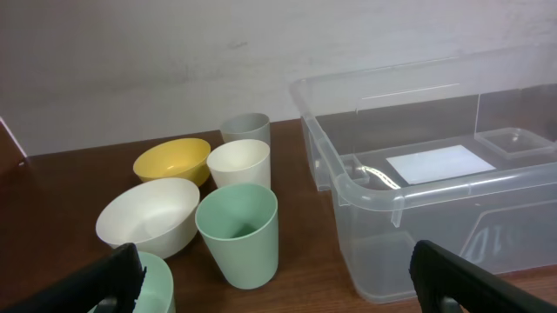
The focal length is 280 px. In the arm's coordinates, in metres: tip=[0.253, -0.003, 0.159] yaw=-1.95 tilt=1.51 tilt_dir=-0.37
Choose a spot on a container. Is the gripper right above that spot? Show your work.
Container: at (449, 117)
Spot straight below the gripper: below the picture
Offset right in the picture ≈ 0.251 m
Offset up in the picture ≈ 0.348 m
Picture right, in the arm's axes = (cos(yaw), sin(yaw)) = (cos(-1.95), sin(-1.95)) = (-0.370, -0.929)
Picture up, in the arm's axes = (-sin(yaw), cos(yaw)) = (0.929, -0.370)
Move = offset right * picture right + offset up * picture up = 0.251 * (-0.370, -0.929) + 0.348 * (0.929, -0.370) = (0.230, -0.362) m
New position = tip + move = (0.253, -0.003) + (0.230, -0.362) = (0.483, -0.365) m
Distance to move = sqrt(0.230^2 + (-0.362)^2) = 0.429 m
Lined up (within 0.02 m)? 0.429 >= 0.02, so no
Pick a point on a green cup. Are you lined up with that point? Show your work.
Green cup: at (237, 214)
Spot straight below the gripper: below the picture
Offset right in the picture ≈ -0.060 m
Offset up in the picture ≈ 0.160 m
Picture right, in the arm's axes = (cos(yaw), sin(yaw)) = (cos(-1.95), sin(-1.95)) = (-0.370, -0.929)
Picture up, in the arm's axes = (-sin(yaw), cos(yaw)) = (0.929, -0.370)
Move = offset right * picture right + offset up * picture up = -0.060 * (-0.370, -0.929) + 0.160 * (0.929, -0.370) = (0.171, -0.003) m
New position = tip + move = (0.253, -0.003) + (0.171, -0.003) = (0.424, -0.006) m
Distance to move = sqrt(0.171^2 + (-0.003)^2) = 0.171 m
Lined up (within 0.02 m)? 0.171 >= 0.02, so no
